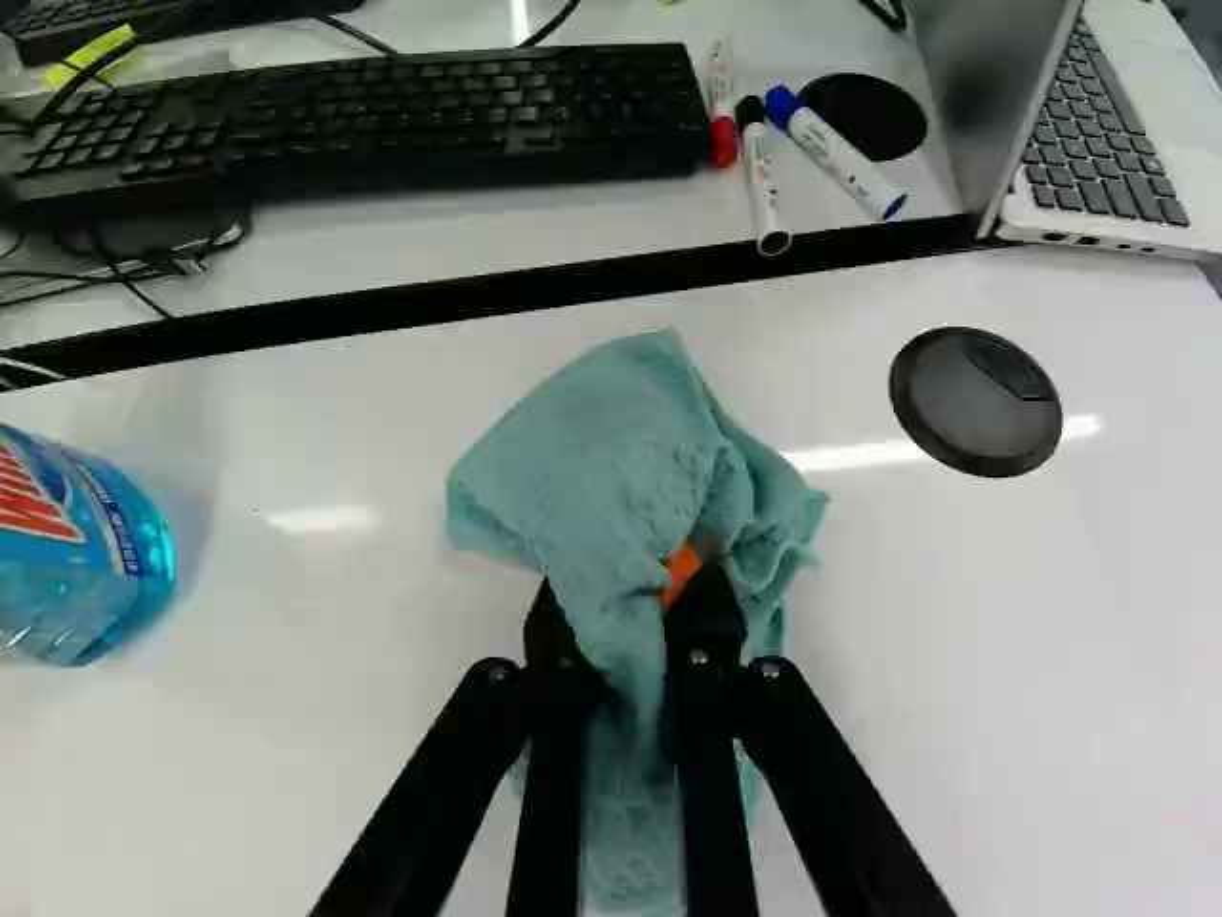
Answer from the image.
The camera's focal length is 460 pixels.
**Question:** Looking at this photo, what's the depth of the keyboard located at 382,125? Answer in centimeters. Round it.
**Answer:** It's about 27 cm away.

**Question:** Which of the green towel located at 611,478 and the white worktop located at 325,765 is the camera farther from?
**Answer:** The white worktop is further away.

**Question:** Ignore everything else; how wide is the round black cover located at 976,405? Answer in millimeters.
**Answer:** Looks like 91 mm.

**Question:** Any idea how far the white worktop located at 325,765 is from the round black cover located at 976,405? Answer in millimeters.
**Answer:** They're about 349 mm apart.

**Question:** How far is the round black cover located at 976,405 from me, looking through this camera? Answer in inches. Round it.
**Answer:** Somewhere near 9 in.

